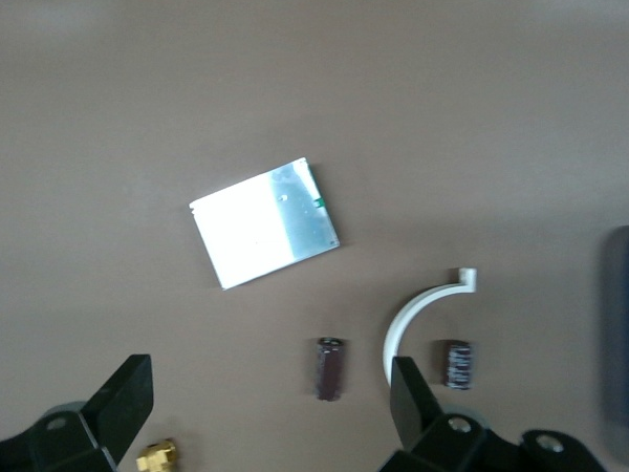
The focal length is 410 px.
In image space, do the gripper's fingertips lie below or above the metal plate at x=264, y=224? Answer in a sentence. In the picture, the gripper's fingertips are below the metal plate at x=264, y=224.
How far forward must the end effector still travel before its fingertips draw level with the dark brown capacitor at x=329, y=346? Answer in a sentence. In the gripper's forward direction, the gap from the tips to the dark brown capacitor at x=329, y=346 measures 26.5 centimetres.
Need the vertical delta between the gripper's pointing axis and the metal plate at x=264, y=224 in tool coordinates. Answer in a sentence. The up/down move of the end effector in its own frame that lines it up with the metal plate is 3.9 centimetres up.
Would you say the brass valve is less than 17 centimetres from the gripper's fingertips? no
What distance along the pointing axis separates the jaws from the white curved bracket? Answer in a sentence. To be level with the white curved bracket, the gripper must still advance 26.5 centimetres.
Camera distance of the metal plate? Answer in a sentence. The estimated depth of the metal plate from the camera is 42.4 centimetres.
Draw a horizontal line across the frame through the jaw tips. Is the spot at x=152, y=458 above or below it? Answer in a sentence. In the frame, the spot at x=152, y=458 is below the jaw tips.
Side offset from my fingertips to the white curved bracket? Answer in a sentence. Laterally, the white curved bracket lies away from the gripper tips by 19.0 centimetres right.
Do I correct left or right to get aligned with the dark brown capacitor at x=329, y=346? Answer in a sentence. With respect to the fingers, the dark brown capacitor at x=329, y=346 is located on the right.
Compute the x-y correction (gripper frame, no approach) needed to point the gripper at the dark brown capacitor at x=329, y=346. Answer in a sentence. The sideways and vertical offset from the gripper's axis to the dark brown capacitor at x=329, y=346 is 4.5 centimetres right and 9.2 centimetres down.
